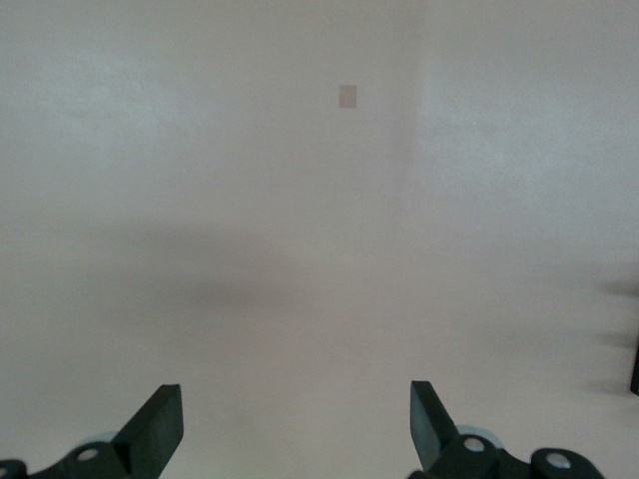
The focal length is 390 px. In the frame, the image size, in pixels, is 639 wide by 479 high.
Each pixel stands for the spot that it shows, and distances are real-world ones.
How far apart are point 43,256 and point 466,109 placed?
66.0 cm

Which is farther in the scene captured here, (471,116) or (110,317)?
(110,317)

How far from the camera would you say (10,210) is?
0.580 meters

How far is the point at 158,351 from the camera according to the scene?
0.604 m

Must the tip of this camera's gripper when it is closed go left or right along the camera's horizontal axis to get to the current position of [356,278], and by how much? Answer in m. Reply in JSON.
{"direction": "right", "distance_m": 0.060}

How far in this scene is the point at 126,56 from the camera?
0.535 meters

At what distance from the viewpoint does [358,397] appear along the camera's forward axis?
1.958ft

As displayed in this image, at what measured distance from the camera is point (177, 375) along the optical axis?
0.609m

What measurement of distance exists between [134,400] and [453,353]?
0.510 meters

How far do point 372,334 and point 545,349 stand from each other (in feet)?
0.839

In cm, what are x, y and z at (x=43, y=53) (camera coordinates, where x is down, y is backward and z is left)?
(-26.8, -54.0, 39.3)

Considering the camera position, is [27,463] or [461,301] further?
[27,463]

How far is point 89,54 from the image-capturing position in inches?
21.15

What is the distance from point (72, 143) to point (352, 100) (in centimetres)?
41.0

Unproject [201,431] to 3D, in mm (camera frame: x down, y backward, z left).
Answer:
(304, -622, 197)

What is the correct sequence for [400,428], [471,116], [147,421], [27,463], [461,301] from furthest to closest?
1. [27,463]
2. [400,428]
3. [461,301]
4. [471,116]
5. [147,421]

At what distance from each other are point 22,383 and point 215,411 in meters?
0.321

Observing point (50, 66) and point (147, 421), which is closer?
point (147, 421)

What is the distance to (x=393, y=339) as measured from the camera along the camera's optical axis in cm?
57.9

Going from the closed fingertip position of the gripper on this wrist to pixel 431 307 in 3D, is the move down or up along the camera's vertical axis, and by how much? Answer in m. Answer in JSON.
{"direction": "down", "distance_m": 0.032}

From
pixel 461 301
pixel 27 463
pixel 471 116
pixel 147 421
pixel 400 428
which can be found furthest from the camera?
pixel 27 463

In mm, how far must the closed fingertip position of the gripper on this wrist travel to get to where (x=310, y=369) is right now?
449

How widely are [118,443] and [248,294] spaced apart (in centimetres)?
46.9

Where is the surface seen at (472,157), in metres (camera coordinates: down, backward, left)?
(-0.119, -0.531, -0.207)

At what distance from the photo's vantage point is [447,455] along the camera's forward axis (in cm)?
10.2

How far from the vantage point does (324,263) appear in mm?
567

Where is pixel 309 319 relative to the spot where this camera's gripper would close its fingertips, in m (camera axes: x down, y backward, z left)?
(0.052, -0.417, 0.010)
